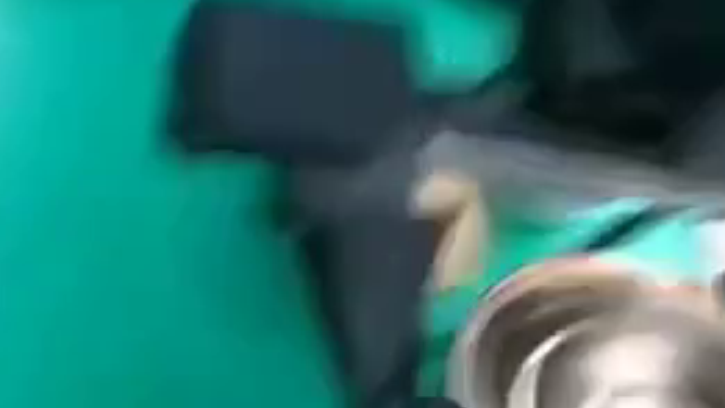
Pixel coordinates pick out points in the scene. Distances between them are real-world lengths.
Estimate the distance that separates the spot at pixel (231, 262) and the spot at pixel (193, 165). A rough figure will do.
5 centimetres
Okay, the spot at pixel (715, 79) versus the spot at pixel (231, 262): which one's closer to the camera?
the spot at pixel (715, 79)
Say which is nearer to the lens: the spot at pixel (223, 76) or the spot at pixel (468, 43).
the spot at pixel (223, 76)
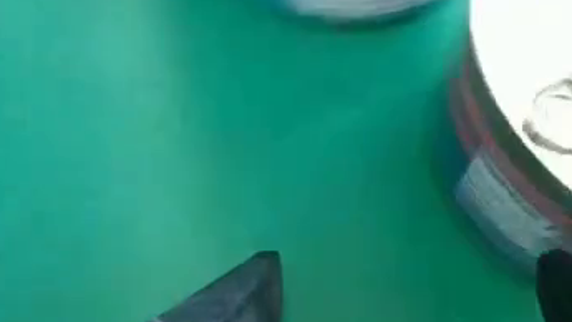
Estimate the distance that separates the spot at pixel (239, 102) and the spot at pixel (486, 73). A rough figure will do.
7 centimetres
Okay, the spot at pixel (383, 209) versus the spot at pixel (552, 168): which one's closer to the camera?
the spot at pixel (552, 168)
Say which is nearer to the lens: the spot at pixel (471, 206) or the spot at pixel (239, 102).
the spot at pixel (471, 206)
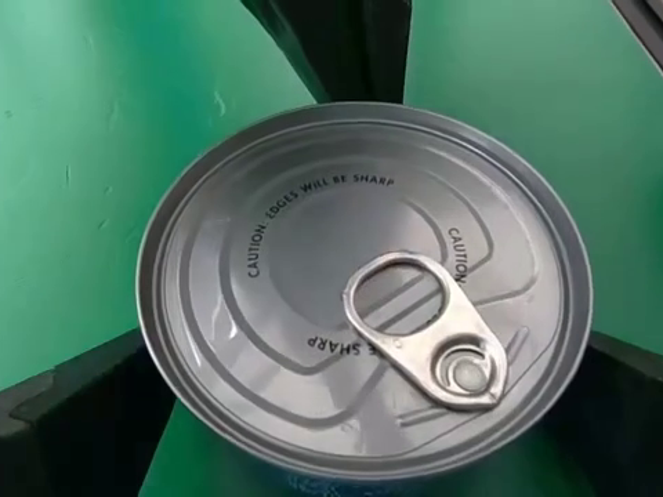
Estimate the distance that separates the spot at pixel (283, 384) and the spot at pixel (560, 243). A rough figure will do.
5 centimetres
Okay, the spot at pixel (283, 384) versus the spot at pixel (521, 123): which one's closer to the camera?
the spot at pixel (283, 384)
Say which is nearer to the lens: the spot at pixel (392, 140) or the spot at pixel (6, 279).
the spot at pixel (392, 140)
